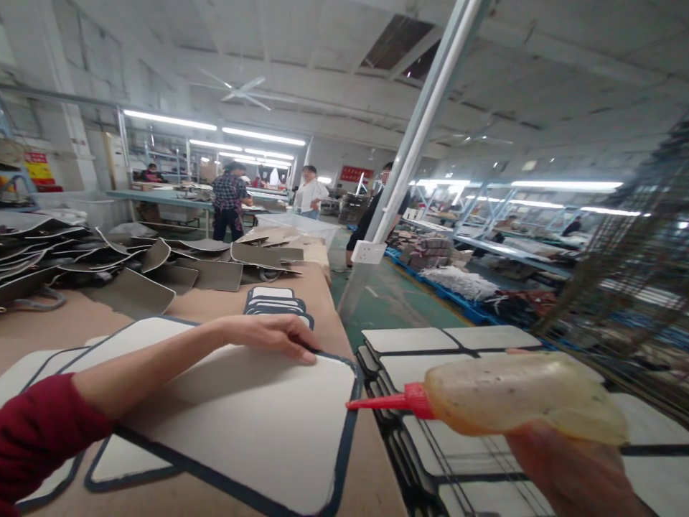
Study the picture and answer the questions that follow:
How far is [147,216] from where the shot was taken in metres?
3.220

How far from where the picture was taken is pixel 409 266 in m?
3.704

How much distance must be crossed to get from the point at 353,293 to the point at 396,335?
251 mm

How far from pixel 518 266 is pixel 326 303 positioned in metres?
4.325

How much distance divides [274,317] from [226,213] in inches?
116.98

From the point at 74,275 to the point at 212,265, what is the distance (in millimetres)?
456

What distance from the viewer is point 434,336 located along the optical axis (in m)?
0.900

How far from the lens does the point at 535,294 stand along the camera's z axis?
2.561m

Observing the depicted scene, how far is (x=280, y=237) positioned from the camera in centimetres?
158.0

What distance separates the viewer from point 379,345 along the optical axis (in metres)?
0.778

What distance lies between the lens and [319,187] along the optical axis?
2.773 m

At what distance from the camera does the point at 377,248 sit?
70.9cm

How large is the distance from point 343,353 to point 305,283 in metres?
0.494

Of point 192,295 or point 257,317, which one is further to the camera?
point 192,295

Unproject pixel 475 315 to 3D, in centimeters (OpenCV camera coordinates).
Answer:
(134.1, 79.4, 262.1)

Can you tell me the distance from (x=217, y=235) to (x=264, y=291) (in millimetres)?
2903

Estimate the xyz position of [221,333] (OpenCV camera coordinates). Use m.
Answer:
(-0.120, 0.099, 0.203)

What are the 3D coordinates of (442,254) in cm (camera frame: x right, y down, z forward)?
(130.8, -7.8, 335.1)

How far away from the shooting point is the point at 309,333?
257mm

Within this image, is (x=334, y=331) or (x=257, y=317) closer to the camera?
(x=257, y=317)
